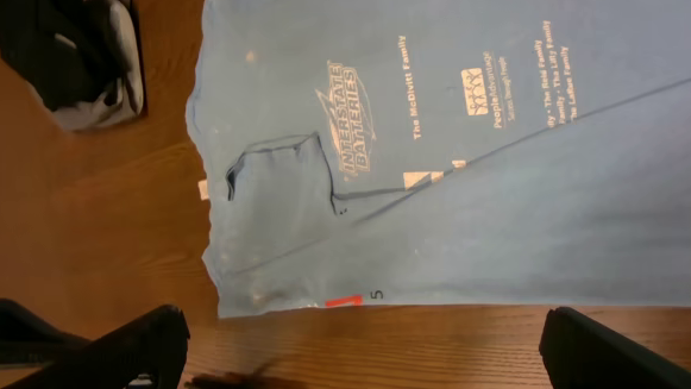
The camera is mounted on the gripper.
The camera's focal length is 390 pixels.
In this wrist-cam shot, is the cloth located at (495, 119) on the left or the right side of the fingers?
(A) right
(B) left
A
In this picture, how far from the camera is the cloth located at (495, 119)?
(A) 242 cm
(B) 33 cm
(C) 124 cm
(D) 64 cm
B
